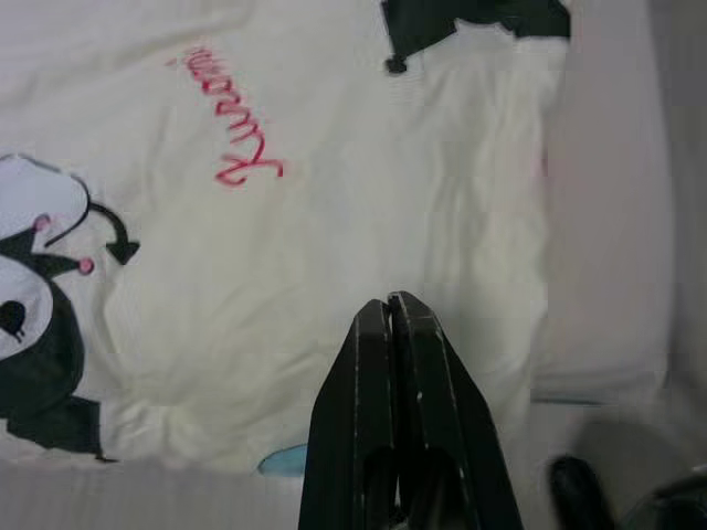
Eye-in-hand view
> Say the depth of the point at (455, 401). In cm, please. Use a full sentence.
The estimated depth of the point at (455, 401) from the camera is 7.2 centimeters.
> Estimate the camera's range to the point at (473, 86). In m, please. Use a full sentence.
From the viewpoint of this photo, the point at (473, 86) is 0.360 meters away.
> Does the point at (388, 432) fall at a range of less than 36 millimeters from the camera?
no
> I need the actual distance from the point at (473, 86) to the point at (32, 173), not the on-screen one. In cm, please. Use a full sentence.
The distance separating the point at (473, 86) and the point at (32, 173) is roughly 33.4 centimeters.
